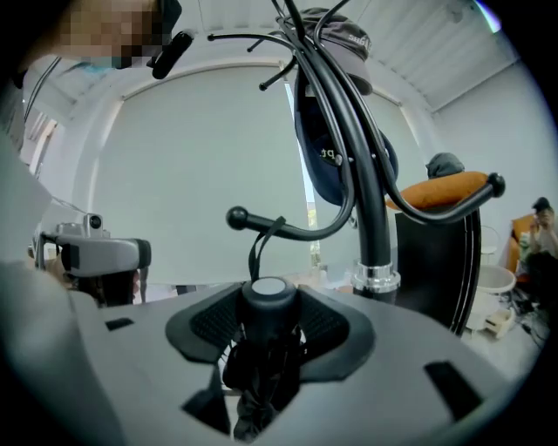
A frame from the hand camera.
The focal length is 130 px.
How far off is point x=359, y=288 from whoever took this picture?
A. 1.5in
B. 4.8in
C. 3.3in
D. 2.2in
B
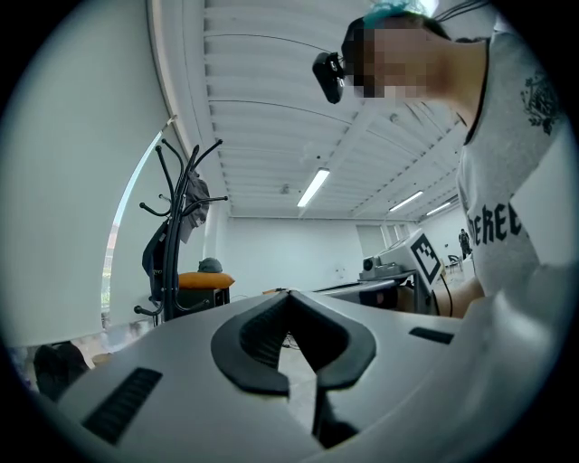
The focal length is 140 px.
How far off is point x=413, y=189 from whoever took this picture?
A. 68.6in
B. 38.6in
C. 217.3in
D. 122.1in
D
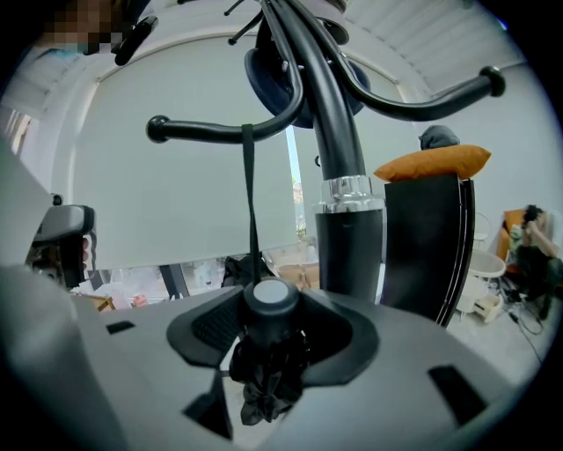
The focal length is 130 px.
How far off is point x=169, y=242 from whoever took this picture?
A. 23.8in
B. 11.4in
A
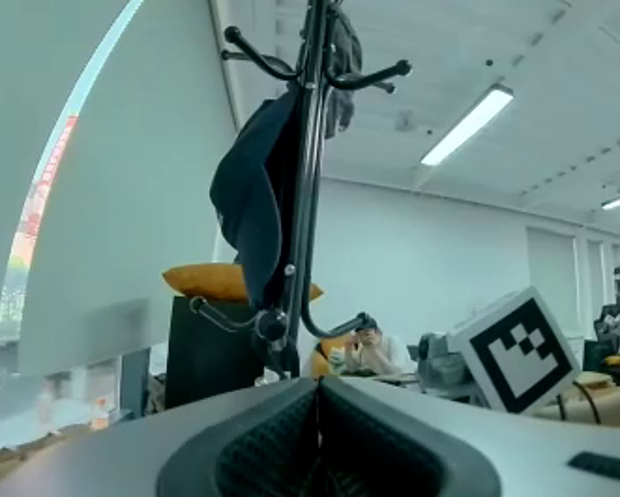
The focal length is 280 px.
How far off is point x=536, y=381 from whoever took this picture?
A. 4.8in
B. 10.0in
A
